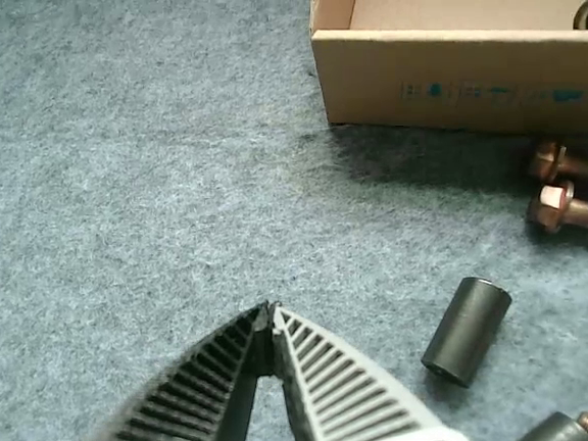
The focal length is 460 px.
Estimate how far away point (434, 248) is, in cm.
17.8
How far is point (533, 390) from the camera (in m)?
0.15
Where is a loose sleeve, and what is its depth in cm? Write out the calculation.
Position in the image: (466, 333)
Endpoints: (444, 374), (491, 283)
Span in pixels = √((491 − 444)² + (374 − 283)²) = 102 px
Physical span ≈ 3.4 cm
Distance = focal length × physical span ÷ span in pixels = 460 × 3.4 ÷ 102 = 15.3 cm
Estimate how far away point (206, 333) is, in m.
0.18
